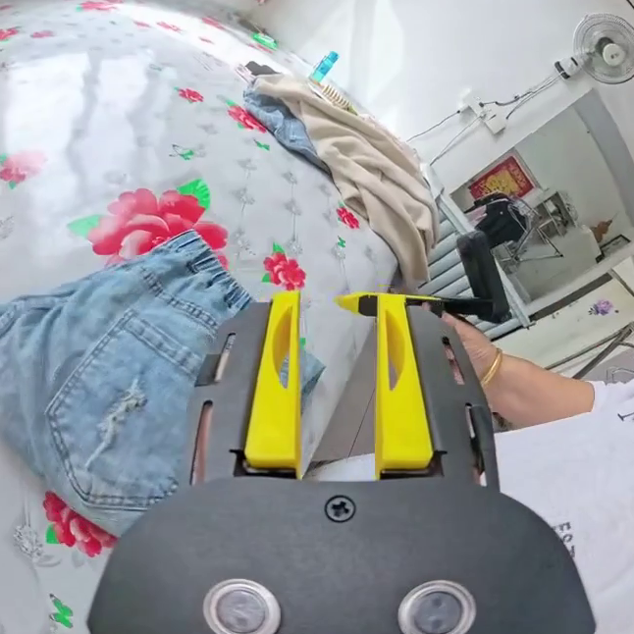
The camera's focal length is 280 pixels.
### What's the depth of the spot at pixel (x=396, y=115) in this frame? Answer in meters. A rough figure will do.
1.69 meters

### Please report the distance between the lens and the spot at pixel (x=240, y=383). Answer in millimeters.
81 millimeters

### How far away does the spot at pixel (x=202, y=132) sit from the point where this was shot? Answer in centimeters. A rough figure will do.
53 centimeters

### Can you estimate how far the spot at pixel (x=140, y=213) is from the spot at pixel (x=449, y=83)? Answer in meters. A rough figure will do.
2.17 meters

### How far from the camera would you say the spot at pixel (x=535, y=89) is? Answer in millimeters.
1097 millimeters

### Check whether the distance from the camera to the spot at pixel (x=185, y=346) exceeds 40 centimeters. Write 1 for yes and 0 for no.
0

